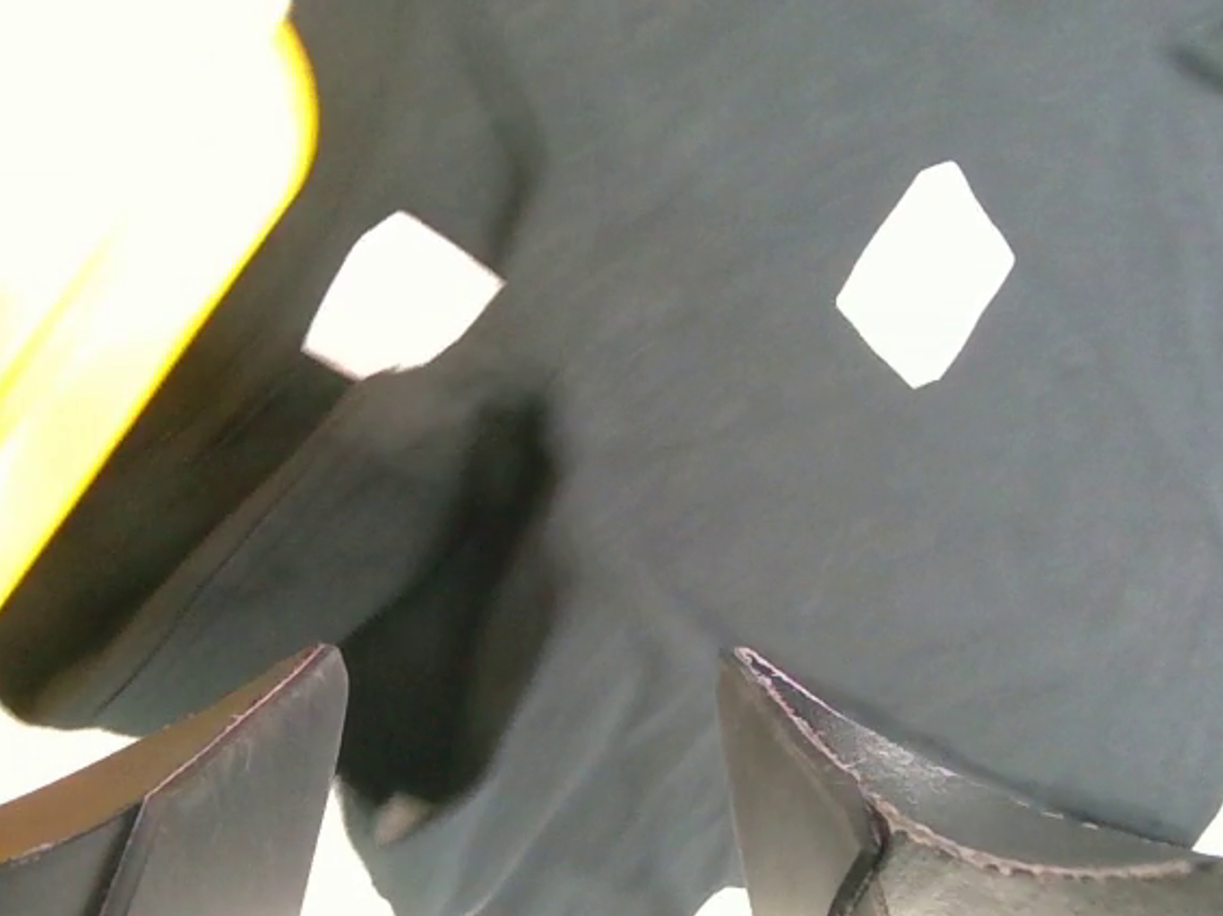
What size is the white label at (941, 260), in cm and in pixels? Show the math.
Real size ~ 5.7 cm
Edges: (875, 352), (980, 207)
Size in the image = sqrt((980 - 875)**2 + (352 - 207)**2) = 179 px
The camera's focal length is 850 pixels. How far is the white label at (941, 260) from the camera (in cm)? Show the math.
Depth = focal length * real size / size in the image = 850 * 5.7 / 179 = 27.1 cm
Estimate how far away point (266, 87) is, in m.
0.12
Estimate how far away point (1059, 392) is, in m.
0.31
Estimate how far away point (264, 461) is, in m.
0.19
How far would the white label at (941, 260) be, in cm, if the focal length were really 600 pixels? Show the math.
Depth = focal length * real size / size in the image = 600 * 5.7 / 179 = 19.1 cm
